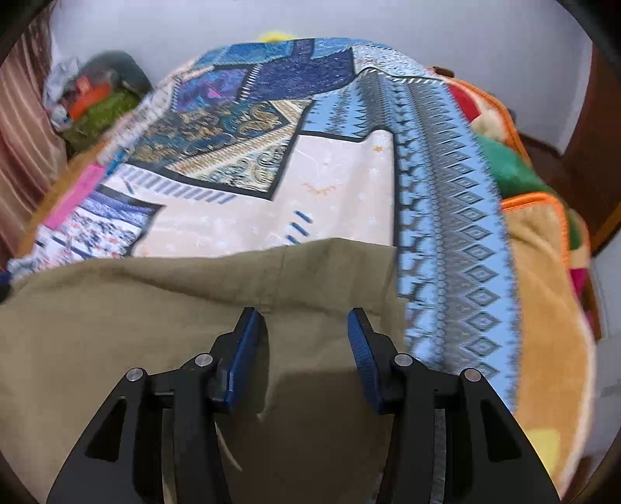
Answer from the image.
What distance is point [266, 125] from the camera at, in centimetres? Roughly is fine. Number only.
22
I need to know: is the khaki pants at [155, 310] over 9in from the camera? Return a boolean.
false
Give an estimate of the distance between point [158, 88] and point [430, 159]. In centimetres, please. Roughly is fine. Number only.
68
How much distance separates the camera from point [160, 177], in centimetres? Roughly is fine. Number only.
17
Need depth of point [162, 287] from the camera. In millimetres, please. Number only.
137
